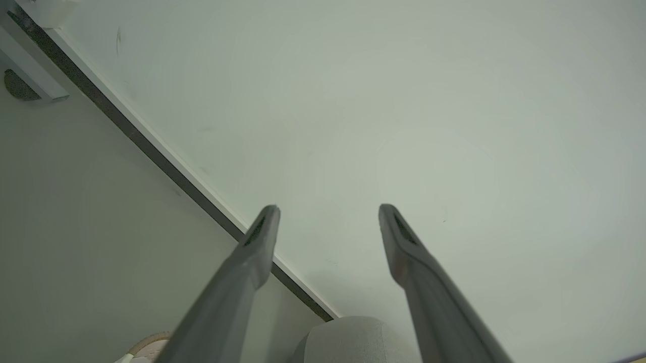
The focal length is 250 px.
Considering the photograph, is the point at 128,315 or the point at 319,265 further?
the point at 319,265

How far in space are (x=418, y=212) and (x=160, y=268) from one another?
0.698 metres

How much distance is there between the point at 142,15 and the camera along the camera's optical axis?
50.5 centimetres

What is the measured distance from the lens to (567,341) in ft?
3.491

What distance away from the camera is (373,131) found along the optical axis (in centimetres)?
62.3

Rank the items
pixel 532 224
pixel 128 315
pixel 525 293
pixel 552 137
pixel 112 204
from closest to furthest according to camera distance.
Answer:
pixel 128 315, pixel 112 204, pixel 552 137, pixel 532 224, pixel 525 293

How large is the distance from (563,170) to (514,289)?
49.7cm

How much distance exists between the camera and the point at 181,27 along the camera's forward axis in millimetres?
517

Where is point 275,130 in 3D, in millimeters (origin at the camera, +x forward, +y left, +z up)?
(627, 123, 161)

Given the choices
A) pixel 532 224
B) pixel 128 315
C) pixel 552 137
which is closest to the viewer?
pixel 128 315

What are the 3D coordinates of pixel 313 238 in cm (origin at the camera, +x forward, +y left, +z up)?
(80.4, 3.3, -14.8)

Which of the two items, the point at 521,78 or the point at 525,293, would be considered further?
the point at 525,293

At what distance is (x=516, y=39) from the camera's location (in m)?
0.505

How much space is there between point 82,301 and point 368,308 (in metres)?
0.874

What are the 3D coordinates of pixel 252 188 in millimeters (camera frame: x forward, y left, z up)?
(715, 207, 14)

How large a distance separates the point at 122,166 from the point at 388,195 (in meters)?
0.701

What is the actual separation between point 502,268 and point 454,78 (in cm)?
68.4

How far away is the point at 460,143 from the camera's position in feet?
2.071

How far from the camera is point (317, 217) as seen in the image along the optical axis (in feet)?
2.493

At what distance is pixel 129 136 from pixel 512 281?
1314mm

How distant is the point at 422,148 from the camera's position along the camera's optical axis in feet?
2.106

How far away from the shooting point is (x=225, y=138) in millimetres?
641

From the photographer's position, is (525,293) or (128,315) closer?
(128,315)
